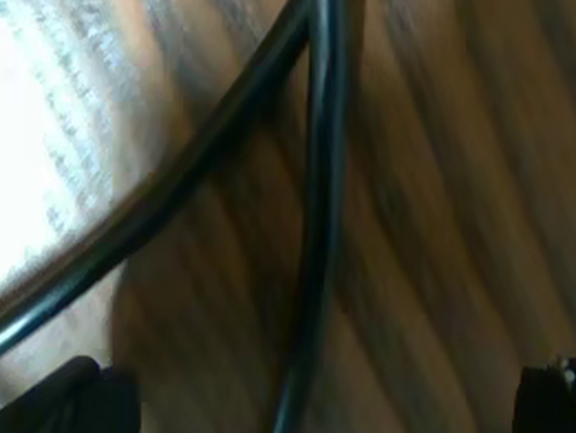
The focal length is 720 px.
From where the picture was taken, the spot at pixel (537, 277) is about 10.7 cm away.
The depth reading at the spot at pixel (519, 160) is 10.0 cm.
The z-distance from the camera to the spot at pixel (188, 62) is 9.0 cm.
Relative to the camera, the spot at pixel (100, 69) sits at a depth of 9.0 cm.
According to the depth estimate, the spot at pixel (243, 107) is 9.2 cm from the camera.
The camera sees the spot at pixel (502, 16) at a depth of 9.2 cm.
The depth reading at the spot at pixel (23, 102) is 9.0 cm.
